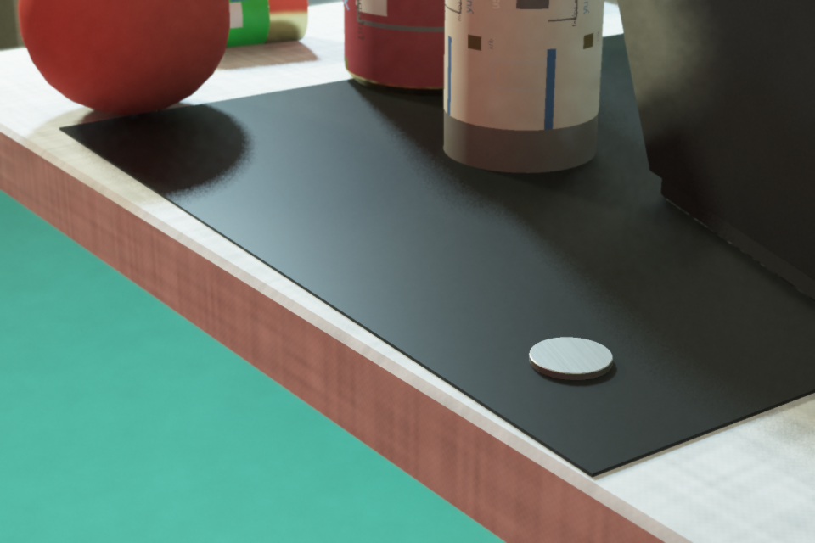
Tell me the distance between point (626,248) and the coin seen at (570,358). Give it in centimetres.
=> 8.1cm
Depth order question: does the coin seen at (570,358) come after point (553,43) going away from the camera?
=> no
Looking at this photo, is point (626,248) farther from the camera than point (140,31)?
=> no
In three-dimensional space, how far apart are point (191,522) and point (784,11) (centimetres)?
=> 142.8cm
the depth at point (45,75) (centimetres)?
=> 52.1cm
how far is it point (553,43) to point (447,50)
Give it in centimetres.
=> 3.9cm
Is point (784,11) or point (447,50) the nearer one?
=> point (784,11)
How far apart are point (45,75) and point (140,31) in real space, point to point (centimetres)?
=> 4.7cm
